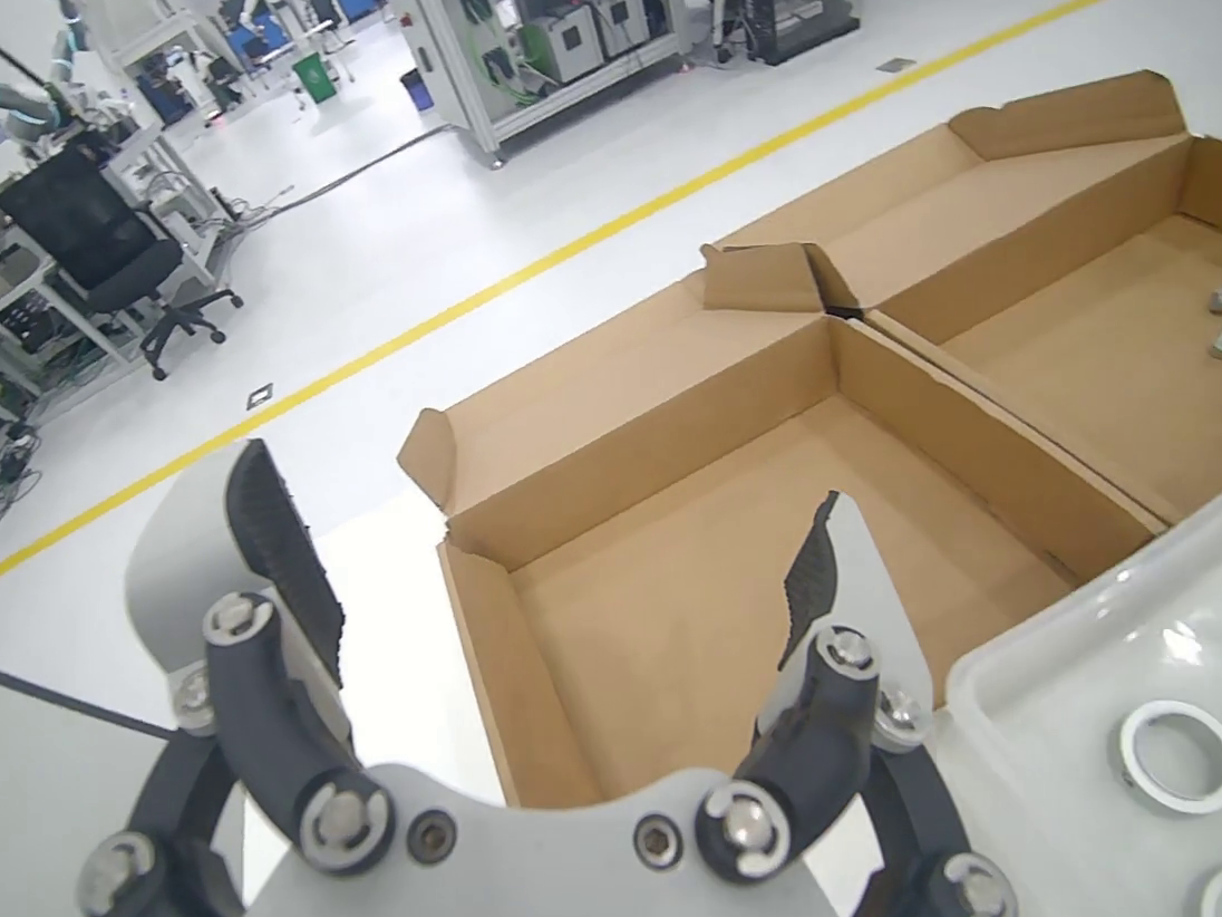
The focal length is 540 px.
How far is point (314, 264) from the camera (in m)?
2.86
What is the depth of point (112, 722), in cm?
56.4
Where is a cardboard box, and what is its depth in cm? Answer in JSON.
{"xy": [629, 498], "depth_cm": 40.1}
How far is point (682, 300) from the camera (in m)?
0.58
